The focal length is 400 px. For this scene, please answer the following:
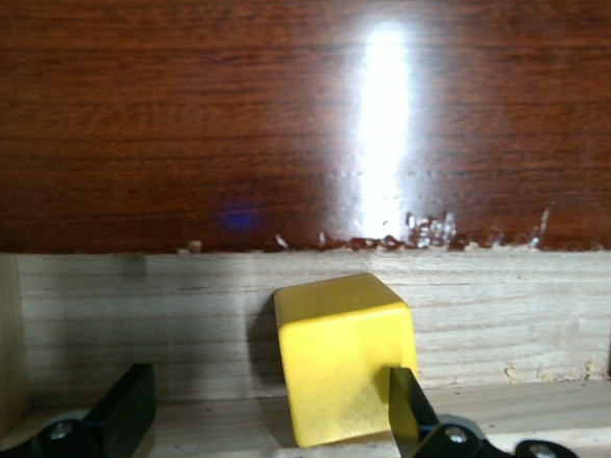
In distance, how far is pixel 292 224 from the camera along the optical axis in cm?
10.0

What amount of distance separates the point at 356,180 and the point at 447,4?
4.9 cm

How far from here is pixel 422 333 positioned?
0.20 metres

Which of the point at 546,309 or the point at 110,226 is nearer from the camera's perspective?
the point at 110,226

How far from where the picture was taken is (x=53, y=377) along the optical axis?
0.18 m

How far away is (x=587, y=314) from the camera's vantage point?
0.21 m

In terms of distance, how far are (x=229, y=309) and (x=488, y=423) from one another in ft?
0.42

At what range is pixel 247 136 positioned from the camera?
9.7 centimetres

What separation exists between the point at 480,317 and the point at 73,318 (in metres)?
0.20

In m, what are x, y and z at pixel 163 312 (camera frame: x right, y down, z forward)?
(-0.066, 0.039, 0.186)

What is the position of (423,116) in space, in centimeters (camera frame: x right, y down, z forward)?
(3.0, -2.8, 10.1)

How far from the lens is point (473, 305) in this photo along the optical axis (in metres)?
0.20

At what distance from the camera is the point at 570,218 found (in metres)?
0.11

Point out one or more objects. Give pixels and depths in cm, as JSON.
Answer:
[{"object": "block", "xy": [346, 359], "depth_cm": 14.7}]

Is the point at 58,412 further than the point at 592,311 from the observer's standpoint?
No

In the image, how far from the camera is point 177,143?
0.10 m

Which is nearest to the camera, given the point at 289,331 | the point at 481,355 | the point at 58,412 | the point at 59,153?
the point at 59,153

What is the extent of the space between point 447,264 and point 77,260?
175 millimetres
